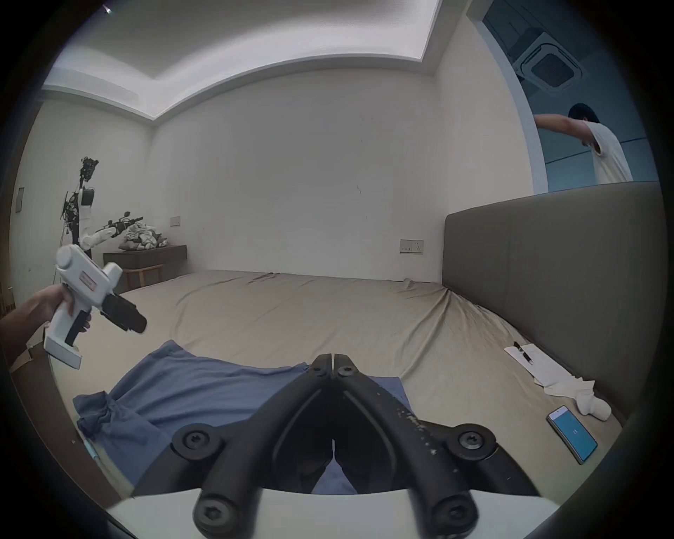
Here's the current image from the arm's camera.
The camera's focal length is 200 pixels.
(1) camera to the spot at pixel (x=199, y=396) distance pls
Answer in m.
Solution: The camera is 0.28 m from the spot at pixel (x=199, y=396).
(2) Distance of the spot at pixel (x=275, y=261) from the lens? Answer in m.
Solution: Maybe 1.48 m.
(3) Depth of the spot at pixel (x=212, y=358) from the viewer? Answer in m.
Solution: Its depth is about 0.42 m.
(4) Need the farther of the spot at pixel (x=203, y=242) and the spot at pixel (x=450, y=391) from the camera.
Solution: It's the spot at pixel (x=203, y=242).
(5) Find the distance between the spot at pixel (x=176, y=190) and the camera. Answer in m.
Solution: Its depth is about 1.48 m.
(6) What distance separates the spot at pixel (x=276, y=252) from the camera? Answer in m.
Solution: 1.47 m, roughly.
